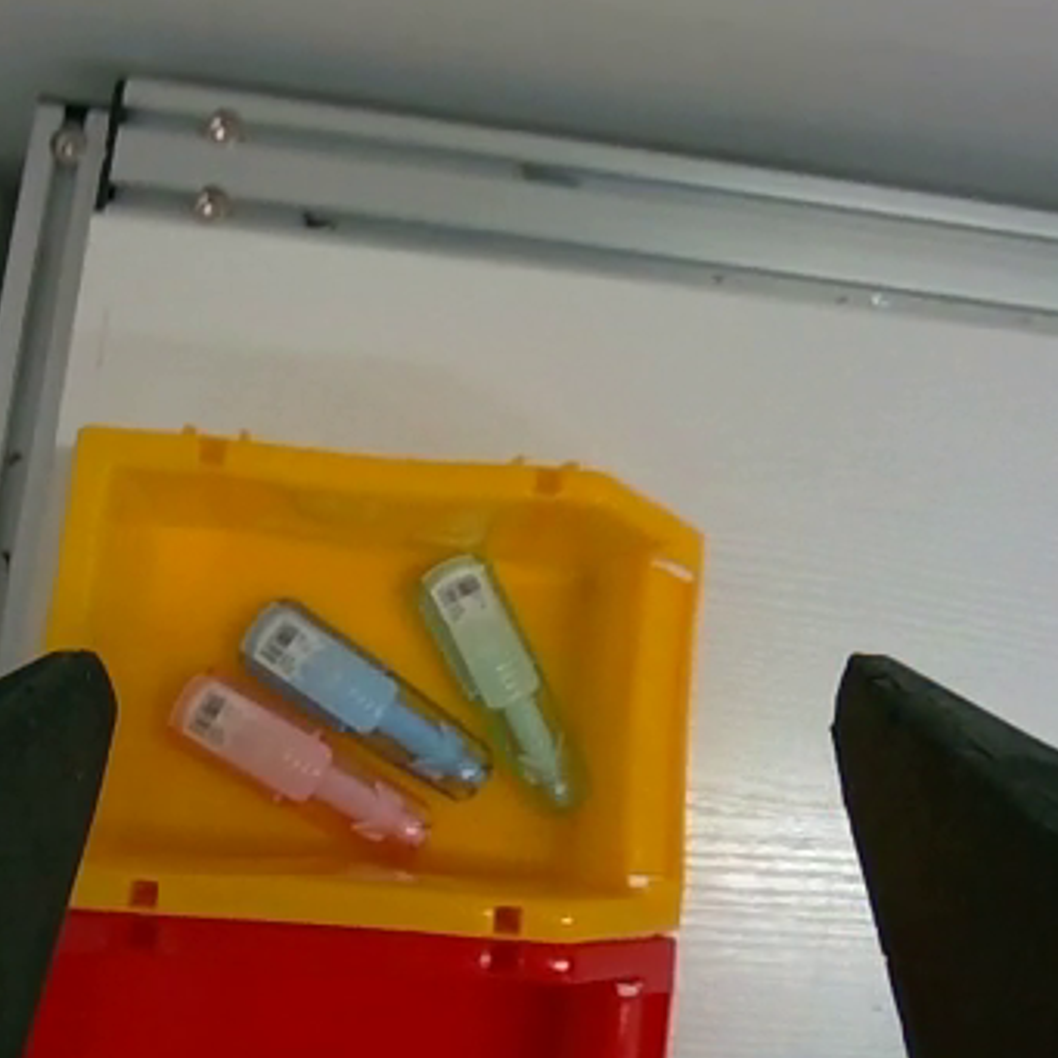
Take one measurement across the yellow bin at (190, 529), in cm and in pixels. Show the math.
Real size ≈ 11.7 cm
Edges: (352, 924), (386, 460)
Size in pixels = √((386 - 352)² + (924 - 460)²) = 465 px
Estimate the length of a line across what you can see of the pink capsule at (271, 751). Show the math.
Real size ≈ 8.2 cm
Edges: (181, 699), (423, 839)
Size in pixels = √((423 - 181)² + (839 - 699)²) = 280 px
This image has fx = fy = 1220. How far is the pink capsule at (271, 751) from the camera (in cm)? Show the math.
Distance from the camera = focal length · real size / size in pixels = 1220 · 8.2 / 280 = 35.7 cm
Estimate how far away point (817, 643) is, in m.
0.40
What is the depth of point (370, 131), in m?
0.44
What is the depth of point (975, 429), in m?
0.42
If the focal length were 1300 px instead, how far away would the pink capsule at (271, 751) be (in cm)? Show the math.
Distance from the camera = focal length · real size / size in pixels = 1300 · 8.2 / 280 = 38.1 cm
